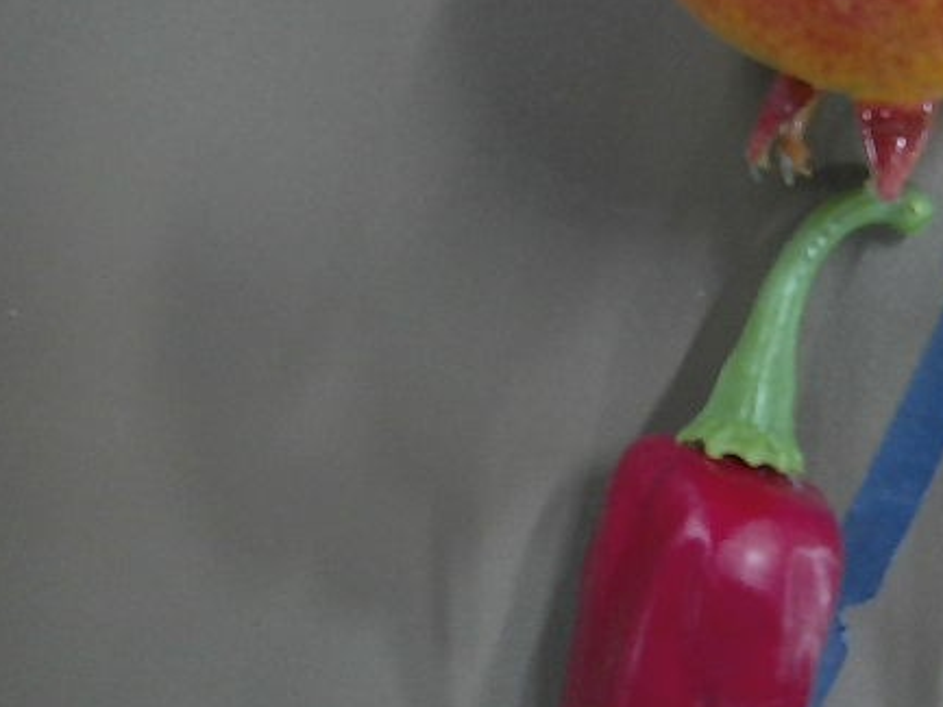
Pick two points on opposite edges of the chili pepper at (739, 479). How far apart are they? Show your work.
True span ≈ 2.8 cm
Edges: (626, 452), (825, 500)
Span in the image = sqrt((825 - 626)^2 + (500 - 452)^2) = 205 px
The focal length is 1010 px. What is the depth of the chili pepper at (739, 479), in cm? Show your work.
Distance from the camera = focal length * true span / span in the image = 1010 * 2.8 / 205 = 13.8 cm
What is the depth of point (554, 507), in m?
0.167
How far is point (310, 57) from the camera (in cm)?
17.1
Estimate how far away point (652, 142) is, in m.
0.166
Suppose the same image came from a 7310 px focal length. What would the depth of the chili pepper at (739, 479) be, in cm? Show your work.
Distance from the camera = focal length * true span / span in the image = 7310 * 2.8 / 205 = 99.8 cm
